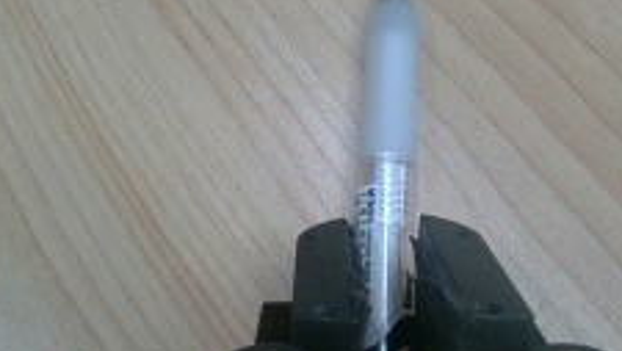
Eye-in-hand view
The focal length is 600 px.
nearer the camera? the slim frosted translucent pen at pixel (385, 139) or pixel (186, 128)
Use a full sentence. Answer: From the camera's viewpoint, the closer of the slim frosted translucent pen at pixel (385, 139) and pixel (186, 128) is the slim frosted translucent pen at pixel (385, 139).
Are the camera and pixel (457, 37) separated by more than 200mm? Answer yes or no. Answer: No
Tell me the distance between the camera and pixel (275, 42). Measure in millimetres. Use a full sentence. Answer: Seen from the camera, pixel (275, 42) lies at a depth of 143mm.
